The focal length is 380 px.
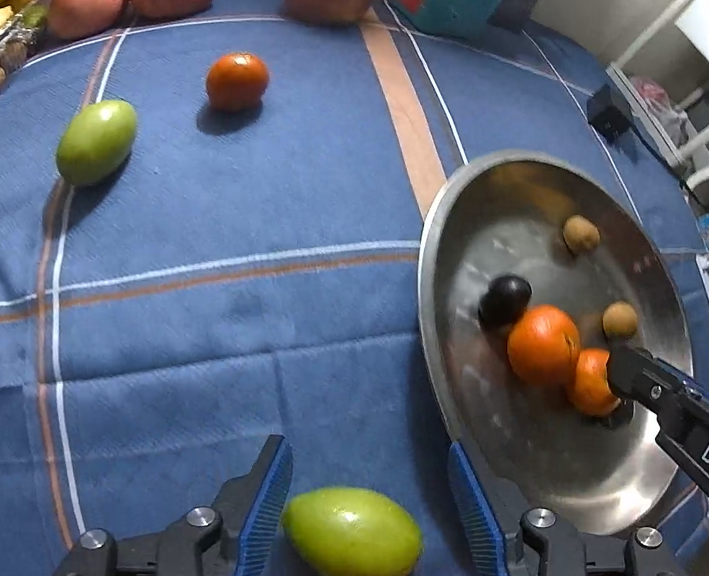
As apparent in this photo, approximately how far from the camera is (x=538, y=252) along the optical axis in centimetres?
22.1

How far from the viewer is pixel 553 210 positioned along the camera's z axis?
229mm

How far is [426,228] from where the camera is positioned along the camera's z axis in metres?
0.163

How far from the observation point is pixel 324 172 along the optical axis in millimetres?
198

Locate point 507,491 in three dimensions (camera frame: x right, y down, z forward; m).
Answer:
(0.038, 0.050, 0.079)

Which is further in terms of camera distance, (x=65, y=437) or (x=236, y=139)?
(x=236, y=139)

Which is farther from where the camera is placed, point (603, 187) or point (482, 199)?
point (603, 187)

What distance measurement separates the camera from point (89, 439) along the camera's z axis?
4.75 inches

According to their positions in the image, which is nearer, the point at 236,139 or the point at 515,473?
the point at 515,473

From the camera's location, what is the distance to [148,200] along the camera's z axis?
167mm

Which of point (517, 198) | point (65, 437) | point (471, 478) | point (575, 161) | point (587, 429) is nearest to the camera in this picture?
point (471, 478)

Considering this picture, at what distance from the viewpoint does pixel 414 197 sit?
0.207 metres

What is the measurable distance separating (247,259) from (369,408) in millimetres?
86

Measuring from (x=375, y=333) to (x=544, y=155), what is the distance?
0.160 meters

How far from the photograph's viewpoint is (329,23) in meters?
0.259

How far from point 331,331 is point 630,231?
228 millimetres

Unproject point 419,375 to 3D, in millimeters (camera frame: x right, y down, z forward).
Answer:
(30, 40, 168)

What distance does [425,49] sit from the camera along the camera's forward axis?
27.7 cm

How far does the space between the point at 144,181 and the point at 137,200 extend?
0.47 inches

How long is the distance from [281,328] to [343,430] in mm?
51

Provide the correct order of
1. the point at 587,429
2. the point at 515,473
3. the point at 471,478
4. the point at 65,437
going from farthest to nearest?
the point at 587,429
the point at 515,473
the point at 65,437
the point at 471,478

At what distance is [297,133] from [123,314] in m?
0.132

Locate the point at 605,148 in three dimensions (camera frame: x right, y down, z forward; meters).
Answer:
(0.252, -0.153, 0.311)
